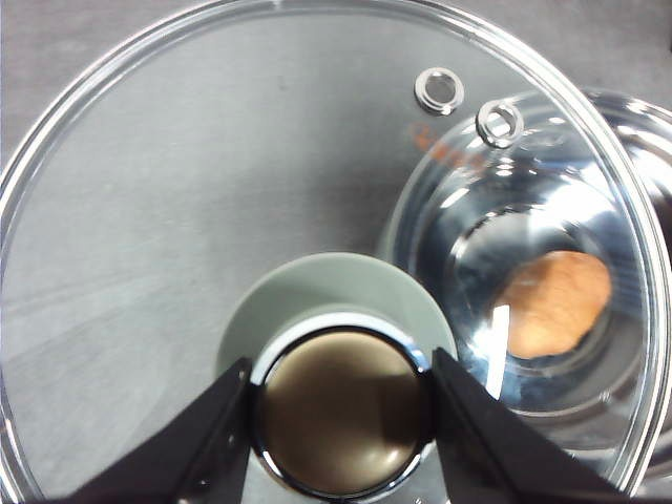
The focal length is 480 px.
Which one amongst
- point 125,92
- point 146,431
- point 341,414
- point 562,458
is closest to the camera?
point 562,458

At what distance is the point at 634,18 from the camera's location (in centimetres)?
46.8

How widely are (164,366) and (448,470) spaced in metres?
0.382

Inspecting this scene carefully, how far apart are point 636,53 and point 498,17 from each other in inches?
5.39

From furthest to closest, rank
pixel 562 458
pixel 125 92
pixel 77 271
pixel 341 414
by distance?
pixel 125 92
pixel 77 271
pixel 341 414
pixel 562 458

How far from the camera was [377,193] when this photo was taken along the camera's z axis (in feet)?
1.465

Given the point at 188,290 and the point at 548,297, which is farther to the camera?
the point at 188,290

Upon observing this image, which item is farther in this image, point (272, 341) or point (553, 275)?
point (553, 275)

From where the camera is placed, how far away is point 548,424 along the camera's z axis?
0.341m

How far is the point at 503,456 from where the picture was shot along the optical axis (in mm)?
77

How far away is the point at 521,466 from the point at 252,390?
0.189 feet

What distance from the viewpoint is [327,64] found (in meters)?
0.472

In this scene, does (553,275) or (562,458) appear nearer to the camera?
(562,458)

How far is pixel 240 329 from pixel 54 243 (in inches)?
16.21

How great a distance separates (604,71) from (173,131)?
16.48 inches

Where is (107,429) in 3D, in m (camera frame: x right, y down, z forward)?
(-0.210, 0.155, 0.417)

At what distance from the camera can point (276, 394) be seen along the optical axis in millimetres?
104

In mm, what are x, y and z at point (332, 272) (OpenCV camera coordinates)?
(-5, 6, 125)

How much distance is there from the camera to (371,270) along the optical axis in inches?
5.10

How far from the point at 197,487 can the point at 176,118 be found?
451 millimetres

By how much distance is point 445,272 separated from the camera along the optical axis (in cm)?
32.4

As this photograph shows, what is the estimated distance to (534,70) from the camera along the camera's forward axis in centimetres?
15.7

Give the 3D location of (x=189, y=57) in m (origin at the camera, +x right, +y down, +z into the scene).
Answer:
(-0.160, -0.194, 0.480)
